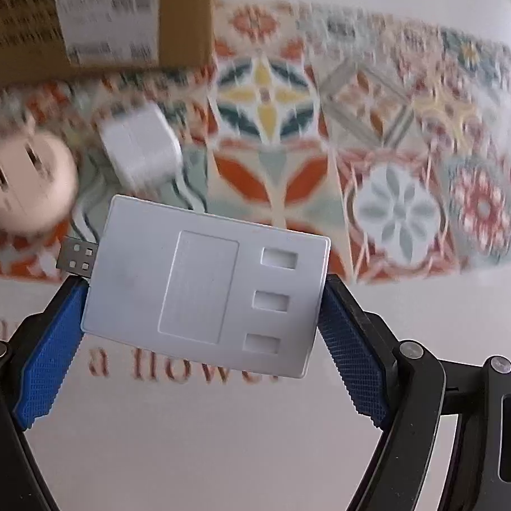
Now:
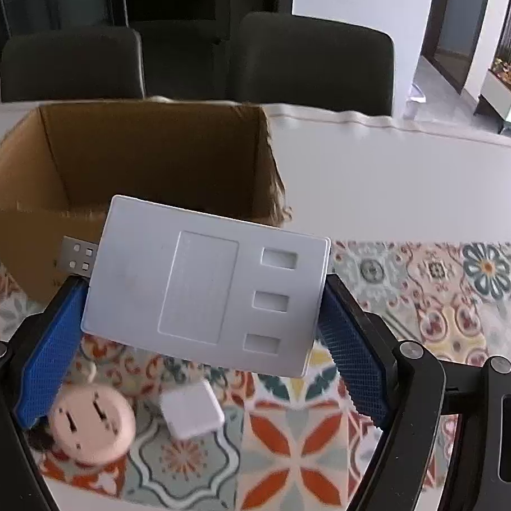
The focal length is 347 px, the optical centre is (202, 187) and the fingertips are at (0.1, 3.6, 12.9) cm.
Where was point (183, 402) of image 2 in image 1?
[131, 137]
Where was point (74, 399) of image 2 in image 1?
[7, 151]
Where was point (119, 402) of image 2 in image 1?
[55, 143]
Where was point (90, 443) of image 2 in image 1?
[20, 195]
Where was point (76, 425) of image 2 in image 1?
[5, 178]
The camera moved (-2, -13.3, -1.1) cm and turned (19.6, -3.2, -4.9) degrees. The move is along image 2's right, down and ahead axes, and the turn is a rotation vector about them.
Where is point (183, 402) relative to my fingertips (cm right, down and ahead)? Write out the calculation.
Match in image 1: (131, 137)
Lens distortion: too large to triangulate
Estimated depth ≈ 23.6 cm
Right of the camera ≈ -1.5 cm
Down from the camera ≈ 17.0 cm
Offset = (right, down, depth) - fingertips = (-1.5, 17.0, 23.6) - (0.1, 3.6, 12.9) = (-1.6, 13.4, 10.7) cm
Between the fingers? no
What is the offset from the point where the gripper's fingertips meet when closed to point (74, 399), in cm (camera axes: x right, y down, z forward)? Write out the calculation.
Match in image 1: (7, 151)
Lens distortion: too large to triangulate
Estimated depth ≈ 22.7 cm
Right of the camera ≈ -10.2 cm
Down from the camera ≈ 17.0 cm
Offset = (right, down, depth) - fingertips = (-10.2, 17.0, 22.7) - (0.1, 3.6, 12.9) = (-10.3, 13.4, 9.8) cm
Between the fingers? no
